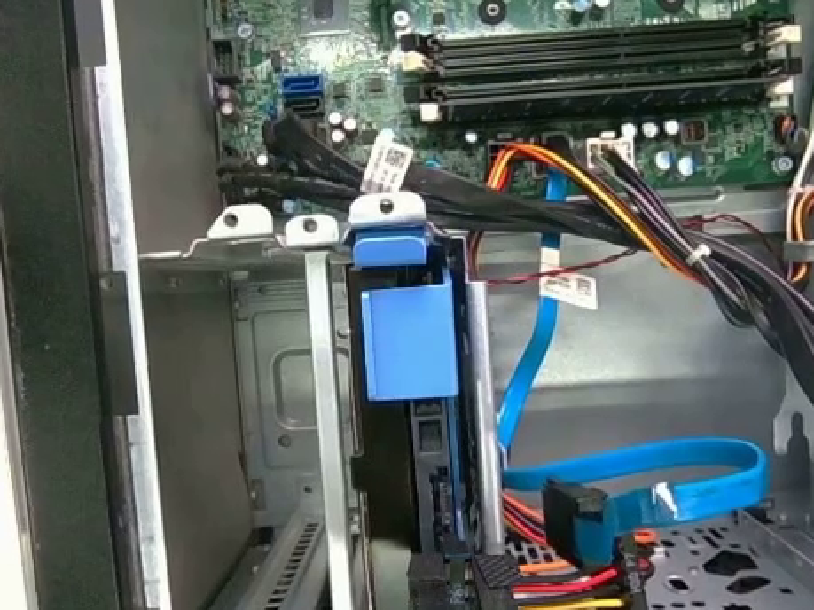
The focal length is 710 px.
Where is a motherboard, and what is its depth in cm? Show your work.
Position in the image: (463, 16)
Endpoints: (211, 35), (798, 35)
Span in the image = 798 − 211 = 587 px
Actual span ≈ 24.0 cm
Depth = focal length × actual span ÷ span in the image = 710 × 24.0 ÷ 587 = 29.0 cm
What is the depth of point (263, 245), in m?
0.171
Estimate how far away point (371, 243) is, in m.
0.158
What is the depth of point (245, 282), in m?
0.317
